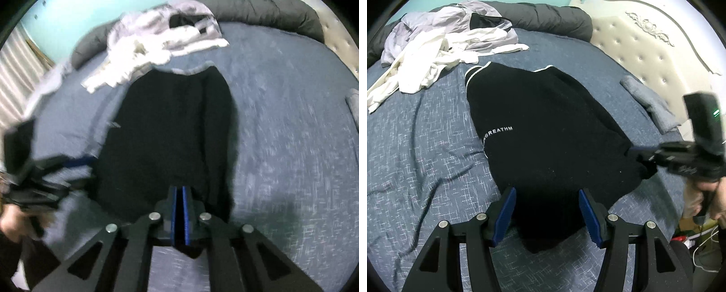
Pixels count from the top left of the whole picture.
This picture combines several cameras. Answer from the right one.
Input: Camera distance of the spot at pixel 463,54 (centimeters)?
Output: 24
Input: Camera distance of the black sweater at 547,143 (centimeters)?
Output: 16
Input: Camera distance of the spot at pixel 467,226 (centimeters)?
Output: 6
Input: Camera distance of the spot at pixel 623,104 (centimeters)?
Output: 38
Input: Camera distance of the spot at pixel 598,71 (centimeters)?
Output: 48
